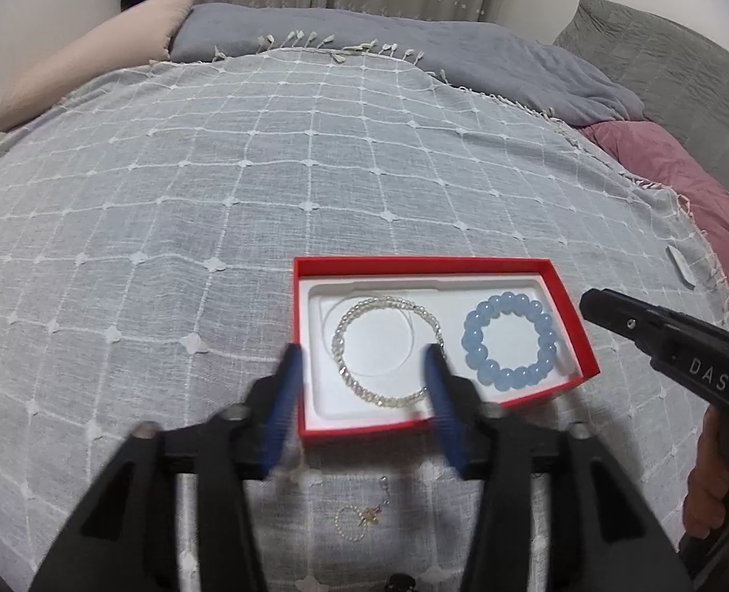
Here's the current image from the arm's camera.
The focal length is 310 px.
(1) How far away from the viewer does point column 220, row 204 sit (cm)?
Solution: approximately 25 cm
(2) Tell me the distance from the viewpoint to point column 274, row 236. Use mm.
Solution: approximately 237 mm
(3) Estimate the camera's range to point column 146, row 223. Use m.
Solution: approximately 0.22 m
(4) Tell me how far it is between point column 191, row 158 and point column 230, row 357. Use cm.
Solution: approximately 24 cm
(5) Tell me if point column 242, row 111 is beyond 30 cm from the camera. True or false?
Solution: true
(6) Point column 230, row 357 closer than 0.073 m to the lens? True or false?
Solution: false
